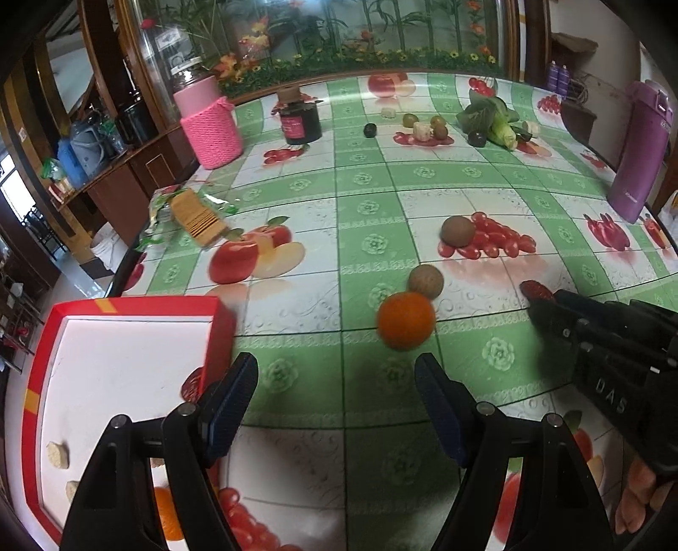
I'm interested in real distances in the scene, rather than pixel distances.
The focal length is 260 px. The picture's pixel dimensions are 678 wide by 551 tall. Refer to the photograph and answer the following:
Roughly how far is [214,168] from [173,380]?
0.335 meters

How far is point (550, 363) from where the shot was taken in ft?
0.394

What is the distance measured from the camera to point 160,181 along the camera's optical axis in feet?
3.478

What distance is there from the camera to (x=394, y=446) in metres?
0.114

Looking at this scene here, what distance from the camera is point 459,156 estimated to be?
27.0cm

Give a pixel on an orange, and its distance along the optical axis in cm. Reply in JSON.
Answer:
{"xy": [406, 320], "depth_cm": 12.9}

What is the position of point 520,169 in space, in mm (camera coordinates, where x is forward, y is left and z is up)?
(245, -231, 148)

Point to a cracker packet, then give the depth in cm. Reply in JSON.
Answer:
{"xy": [197, 218], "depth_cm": 24.1}

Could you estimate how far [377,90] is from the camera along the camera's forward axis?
38.7 cm

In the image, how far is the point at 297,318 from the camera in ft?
0.555

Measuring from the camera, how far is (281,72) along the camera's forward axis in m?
0.864

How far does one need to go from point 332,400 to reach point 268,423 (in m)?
0.040

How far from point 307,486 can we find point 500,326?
14.9 centimetres

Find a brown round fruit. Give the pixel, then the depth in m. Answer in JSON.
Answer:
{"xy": [426, 281], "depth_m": 0.149}

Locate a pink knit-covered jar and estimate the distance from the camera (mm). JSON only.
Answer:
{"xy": [210, 127], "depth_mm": 292}

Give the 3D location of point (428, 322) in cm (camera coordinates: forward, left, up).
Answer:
(12.9, -4.8, -1.9)

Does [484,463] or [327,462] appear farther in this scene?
[327,462]

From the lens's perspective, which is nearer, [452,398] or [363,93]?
[452,398]

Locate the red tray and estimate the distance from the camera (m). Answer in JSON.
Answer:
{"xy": [127, 304], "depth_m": 0.162}

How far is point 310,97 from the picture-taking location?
40.4 cm

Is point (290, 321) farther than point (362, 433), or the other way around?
point (290, 321)

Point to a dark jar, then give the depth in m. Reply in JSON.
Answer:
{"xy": [302, 121], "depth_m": 0.313}

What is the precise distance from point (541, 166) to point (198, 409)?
0.428 meters
